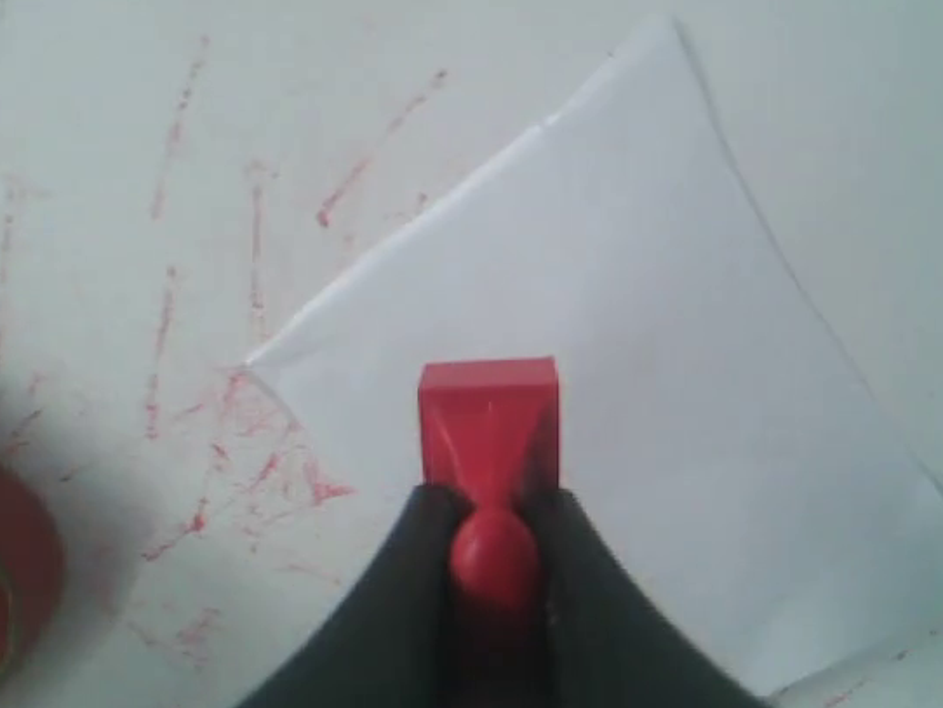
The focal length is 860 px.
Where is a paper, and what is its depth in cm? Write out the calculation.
Pixel: (735, 461)
Opposite edges: (458, 190), (762, 693)
Size in the image = √((762 - 458)² + (693 - 190)²) = 588 px
Physical size ≈ 12.8 cm
Distance from the camera = focal length × physical size / size in the image = 860 × 12.8 / 588 = 18.7 cm
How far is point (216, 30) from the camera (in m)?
0.166
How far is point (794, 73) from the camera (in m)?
0.162
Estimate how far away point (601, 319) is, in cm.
17.2
